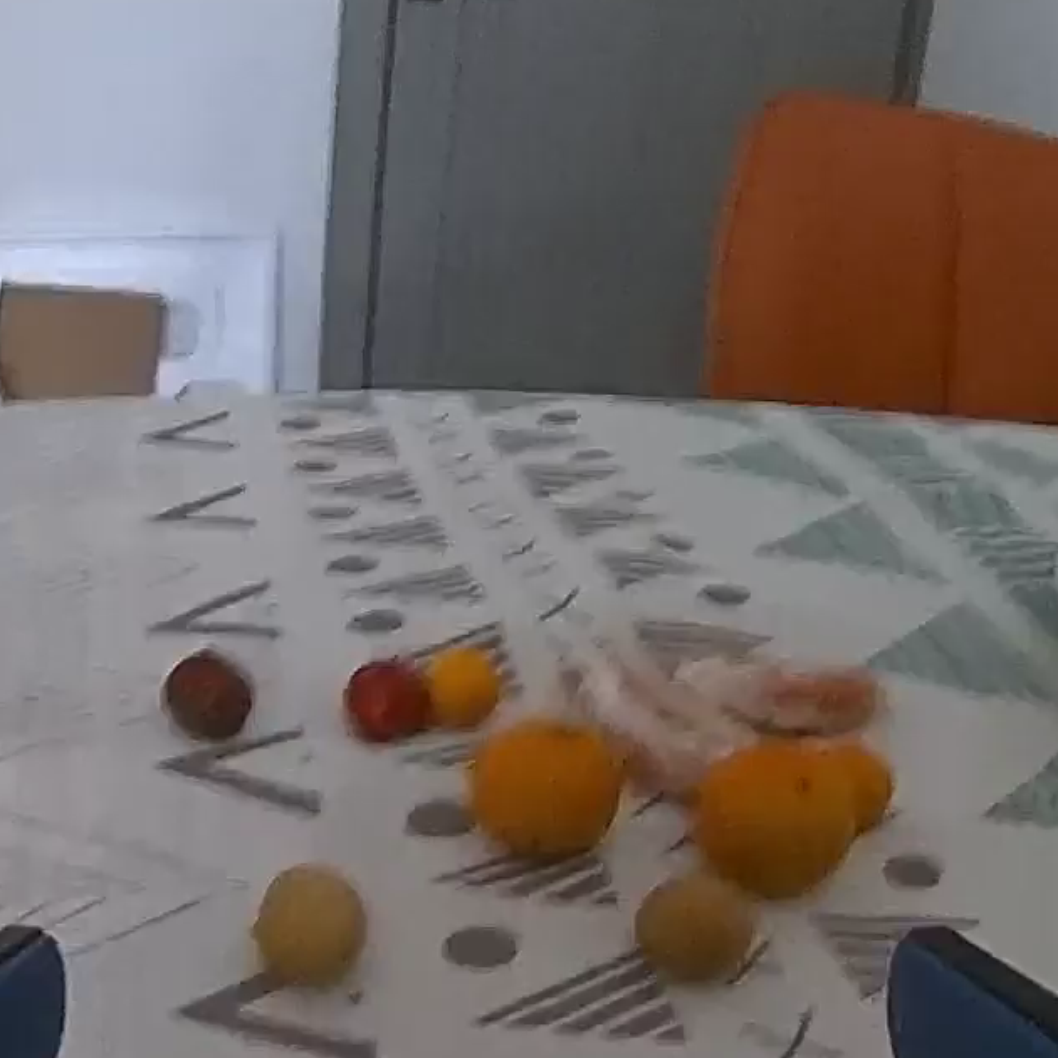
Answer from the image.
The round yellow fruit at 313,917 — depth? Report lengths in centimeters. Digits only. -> 26.8
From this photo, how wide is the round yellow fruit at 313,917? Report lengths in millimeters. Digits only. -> 25
